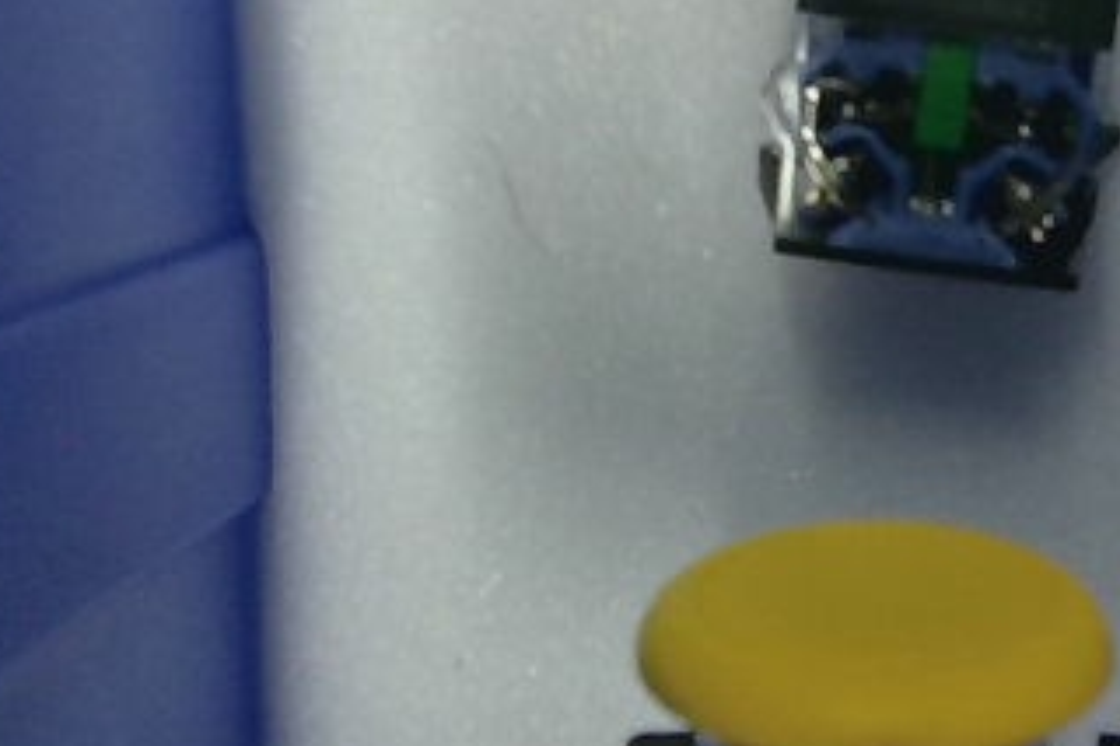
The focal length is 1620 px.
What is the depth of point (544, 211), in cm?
19.8
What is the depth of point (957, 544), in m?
0.14
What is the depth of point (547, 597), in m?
0.21
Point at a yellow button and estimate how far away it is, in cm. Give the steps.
Location: (876, 649)
Edges: (652, 686), (1100, 612)
Size in pixels = √((1100 − 652)² + (686 − 612)²) = 454 px
Physical size ≈ 3.8 cm
Distance from the camera = focal length × physical size / size in pixels = 1620 × 3.8 / 454 = 13.6 cm
